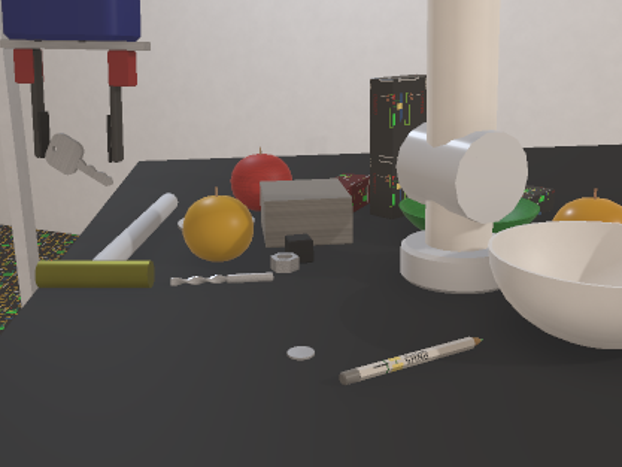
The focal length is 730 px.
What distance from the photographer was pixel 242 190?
0.965 m

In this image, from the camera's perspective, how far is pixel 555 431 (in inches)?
17.84

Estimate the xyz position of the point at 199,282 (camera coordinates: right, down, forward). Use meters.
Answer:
(-0.110, 0.048, 0.719)

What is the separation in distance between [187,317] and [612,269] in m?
0.377

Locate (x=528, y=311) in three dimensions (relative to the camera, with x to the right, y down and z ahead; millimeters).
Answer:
(164, 58, 556)

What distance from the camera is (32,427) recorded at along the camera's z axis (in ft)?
1.535

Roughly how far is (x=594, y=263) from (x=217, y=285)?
0.351 meters

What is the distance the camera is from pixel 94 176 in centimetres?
53.2

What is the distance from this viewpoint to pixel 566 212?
2.356 feet

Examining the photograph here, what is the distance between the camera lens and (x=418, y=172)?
69.1cm

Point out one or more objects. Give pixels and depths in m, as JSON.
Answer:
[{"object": "bowl", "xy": [610, 266], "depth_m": 0.655}, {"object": "key", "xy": [72, 158], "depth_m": 0.533}, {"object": "hammer", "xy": [106, 263], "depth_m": 0.707}]

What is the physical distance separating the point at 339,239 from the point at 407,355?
315mm

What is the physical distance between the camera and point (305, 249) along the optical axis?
30.44 inches

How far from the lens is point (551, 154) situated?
1380 mm
